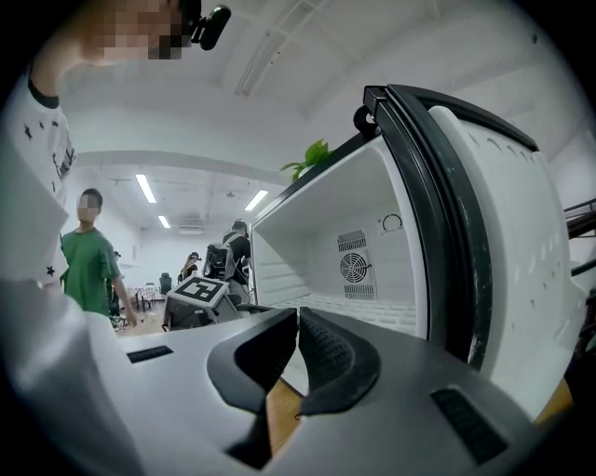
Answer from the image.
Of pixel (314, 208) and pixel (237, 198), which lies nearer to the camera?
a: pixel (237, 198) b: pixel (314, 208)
b

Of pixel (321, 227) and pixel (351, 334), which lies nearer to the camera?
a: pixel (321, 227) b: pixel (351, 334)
b

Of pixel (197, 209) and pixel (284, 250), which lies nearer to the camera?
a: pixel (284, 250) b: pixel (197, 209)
a

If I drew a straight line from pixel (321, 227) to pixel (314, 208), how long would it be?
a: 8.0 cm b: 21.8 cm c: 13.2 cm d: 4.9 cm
c

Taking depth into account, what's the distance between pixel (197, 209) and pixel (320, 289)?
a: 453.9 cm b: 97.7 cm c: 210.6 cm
a

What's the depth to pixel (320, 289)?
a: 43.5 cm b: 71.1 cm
a

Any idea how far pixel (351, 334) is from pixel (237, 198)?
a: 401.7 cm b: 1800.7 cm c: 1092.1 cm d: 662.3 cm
a

